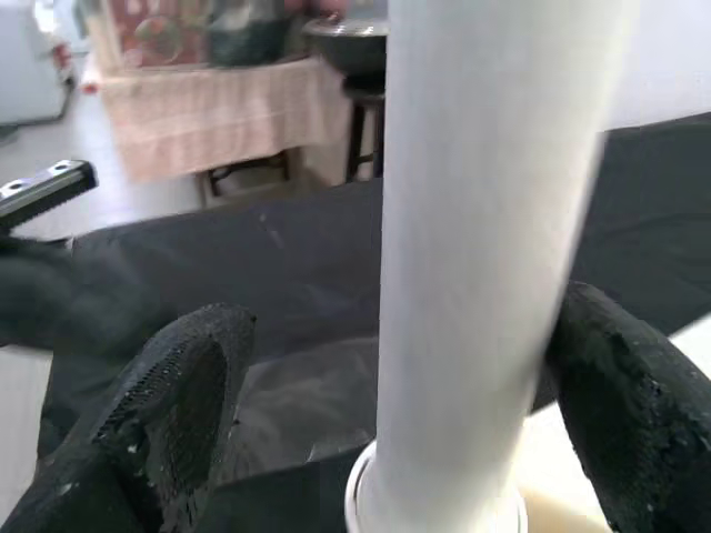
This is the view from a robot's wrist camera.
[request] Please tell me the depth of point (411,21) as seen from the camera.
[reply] 6.1 cm
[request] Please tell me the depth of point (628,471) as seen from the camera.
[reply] 6.6 cm
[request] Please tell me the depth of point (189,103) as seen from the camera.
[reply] 107.3 cm
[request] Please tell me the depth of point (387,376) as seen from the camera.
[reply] 9.0 cm
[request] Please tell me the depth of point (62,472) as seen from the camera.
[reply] 5.5 cm
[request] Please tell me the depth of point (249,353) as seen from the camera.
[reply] 8.9 cm
